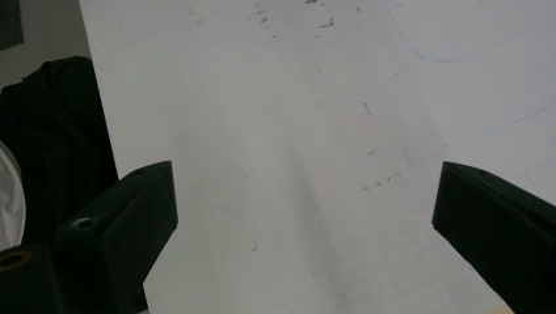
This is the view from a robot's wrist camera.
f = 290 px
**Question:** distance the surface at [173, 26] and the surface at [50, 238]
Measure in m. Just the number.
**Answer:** 0.295

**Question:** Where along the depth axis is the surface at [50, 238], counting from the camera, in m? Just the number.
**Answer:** 0.345

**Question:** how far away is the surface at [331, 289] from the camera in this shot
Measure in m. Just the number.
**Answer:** 0.225

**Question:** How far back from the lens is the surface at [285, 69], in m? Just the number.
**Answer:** 0.275

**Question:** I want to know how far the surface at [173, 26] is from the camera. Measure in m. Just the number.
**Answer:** 0.299

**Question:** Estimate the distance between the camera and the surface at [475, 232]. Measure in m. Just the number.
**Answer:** 0.078

